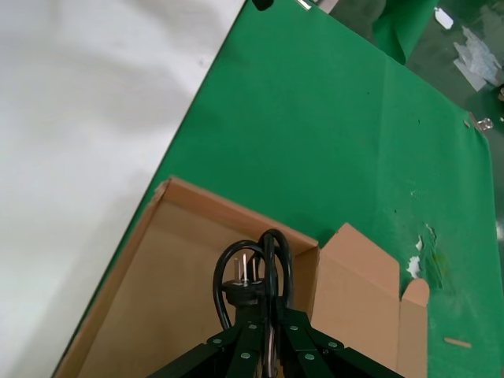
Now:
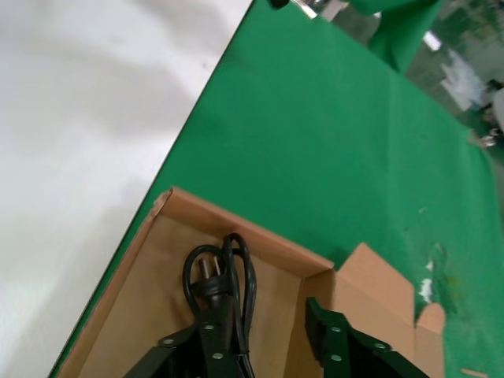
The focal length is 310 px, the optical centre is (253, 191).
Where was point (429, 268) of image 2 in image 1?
[417, 246]
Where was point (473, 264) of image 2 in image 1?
[463, 244]
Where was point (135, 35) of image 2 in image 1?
[136, 38]
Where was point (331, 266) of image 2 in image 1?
[316, 244]
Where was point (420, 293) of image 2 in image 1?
[408, 269]
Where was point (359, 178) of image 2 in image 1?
[350, 164]
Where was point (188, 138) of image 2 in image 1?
[187, 132]
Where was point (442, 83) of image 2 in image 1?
[455, 62]
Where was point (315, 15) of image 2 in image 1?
[310, 7]
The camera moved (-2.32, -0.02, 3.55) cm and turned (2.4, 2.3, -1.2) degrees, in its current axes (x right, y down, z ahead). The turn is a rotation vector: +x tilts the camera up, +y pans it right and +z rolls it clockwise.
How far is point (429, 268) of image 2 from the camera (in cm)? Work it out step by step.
Match in image 1: (417, 246)
Lens distortion: small
Corrected for the turn = (417, 246) rotated by (-2.4, -2.3, 1.2) degrees = (401, 262)
Disparity in x = 401 - 429 = -28 px
Pixels from centre = 401 - 253 = 148 px
Depth = (focal length · move right - pixels from centre · move ahead) / disparity = (310 · (-2.32) - 148 · 3.55) / (-28) = (-719.2 - 525.4) / (-28) = -1244.6 / (-28) = 44.4 cm
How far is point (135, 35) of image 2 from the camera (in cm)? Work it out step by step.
Match in image 1: (136, 38)
Lens distortion: small
Corrected for the turn = (136, 38) rotated by (-2.4, -2.3, 1.2) degrees = (127, 49)
Disparity in y = 49 - 35 = 14 px
Pixels from centre = 49 - 191 = -142 px
Depth = (focal length · move down - pixels from centre · move ahead) / disparity = (310 · (-0.02) - (-142) · 3.55) / 14 = (-6.2 - (-504.1)) / 14 = 497.9 / 14 = 35.6 cm
